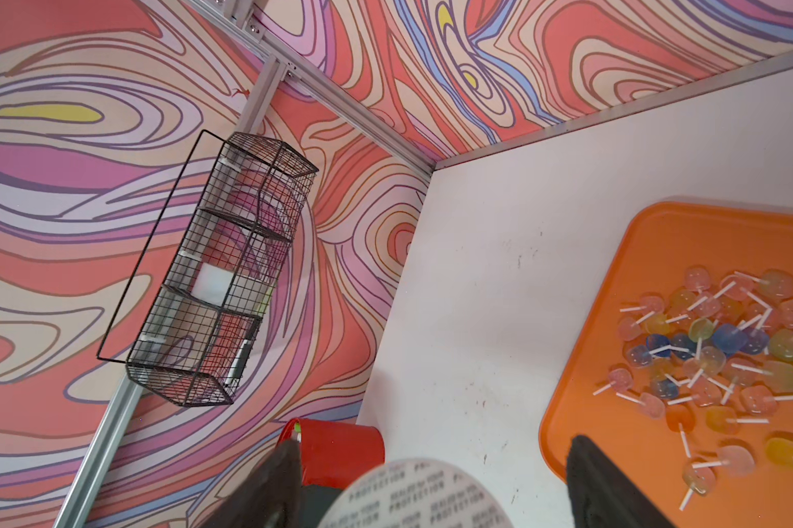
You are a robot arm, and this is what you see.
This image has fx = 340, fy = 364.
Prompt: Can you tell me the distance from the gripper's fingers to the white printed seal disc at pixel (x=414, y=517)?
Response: Distance is 1.7 centimeters.

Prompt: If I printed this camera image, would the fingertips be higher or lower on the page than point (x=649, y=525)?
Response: In the camera image, the fingertips appear higher than point (x=649, y=525).

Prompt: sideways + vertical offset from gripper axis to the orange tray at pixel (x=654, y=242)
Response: The gripper should go 24.3 centimeters right and 6.8 centimeters down.

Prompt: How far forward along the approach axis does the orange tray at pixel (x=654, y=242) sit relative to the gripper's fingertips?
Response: 29.6 centimeters from the fingertips.

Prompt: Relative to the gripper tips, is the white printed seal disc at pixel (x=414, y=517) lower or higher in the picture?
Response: The white printed seal disc at pixel (x=414, y=517) is lower in the picture.

